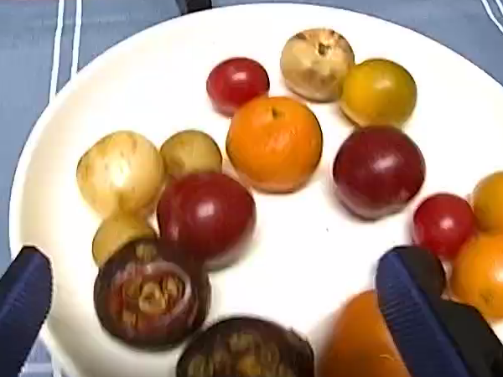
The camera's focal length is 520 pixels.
Query: With one ping from a sonar on the camera, would it pick up the echo off the orange fruit at pixel <275, 141> before the one off the dark fruit at pixel <246, 372>?
[a] yes [b] no
Result: [b]
Query: Which is safer from a crop that removes the bottom part of the photo, the dark fruit at pixel <246, 372> or the orange fruit at pixel <275, 141>?
[a] the orange fruit [b] the dark fruit
Result: [a]
